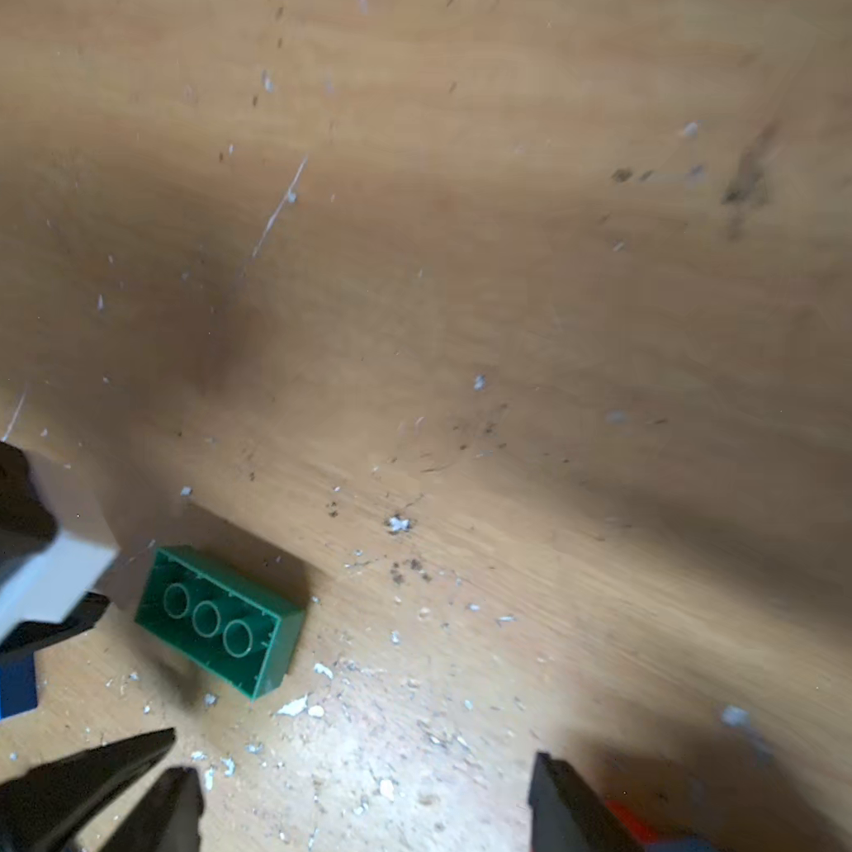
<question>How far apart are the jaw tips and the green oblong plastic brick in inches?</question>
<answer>~5.2 inches</answer>
